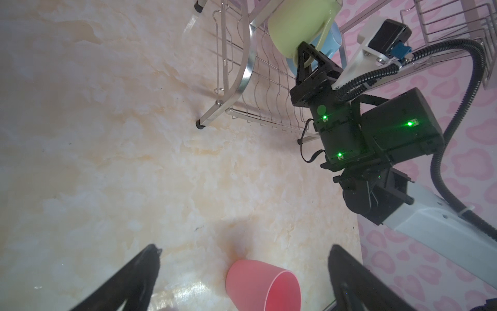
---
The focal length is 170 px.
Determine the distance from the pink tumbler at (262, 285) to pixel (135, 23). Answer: About 40.3 centimeters
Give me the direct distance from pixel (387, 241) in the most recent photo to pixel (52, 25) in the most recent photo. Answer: About 101.5 centimeters
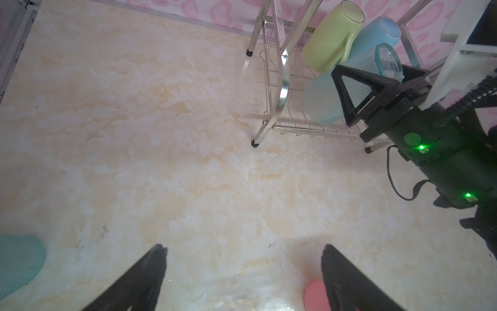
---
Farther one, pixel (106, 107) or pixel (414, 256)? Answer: Pixel (414, 256)
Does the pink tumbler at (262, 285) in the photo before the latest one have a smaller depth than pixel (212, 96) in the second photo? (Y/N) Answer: Y
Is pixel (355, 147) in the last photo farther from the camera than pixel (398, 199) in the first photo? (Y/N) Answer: Y
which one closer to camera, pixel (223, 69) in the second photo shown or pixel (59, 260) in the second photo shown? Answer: Pixel (59, 260) in the second photo shown
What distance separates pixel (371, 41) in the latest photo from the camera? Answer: About 34.9 centimeters
